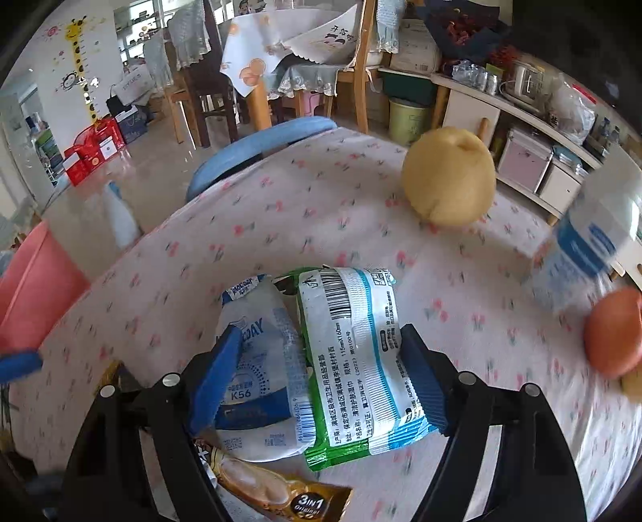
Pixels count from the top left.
Prompt: Is it more than 5.1 centimeters from the camera to the green-and-white packet at <353, 353>? True or false?
Response: True.

Prompt: How much farther than the yellow pomelo at <450, 177> is the spot at <228, 90> from the camera?
Response: 78.9 centimeters.

Prompt: How much distance separates the camera from the blue-and-white packet at <257, 361>?
Response: 9.7 centimeters.

Prompt: checking depth order, the spot at <461, 218> or the spot at <120, 252> nearer the camera?
Response: The spot at <461, 218>.

Prompt: Looking at this photo, would you say the spot at <510, 120> is nearer to the camera than the spot at <143, 278>? True or false?
Response: False.

Prompt: the depth at the spot at <248, 421>?
Response: 8.1 centimeters.

Prompt: Given 9.9 centimeters, is the spot at <526, 303> nearer the camera than that? True or false?
Response: False.

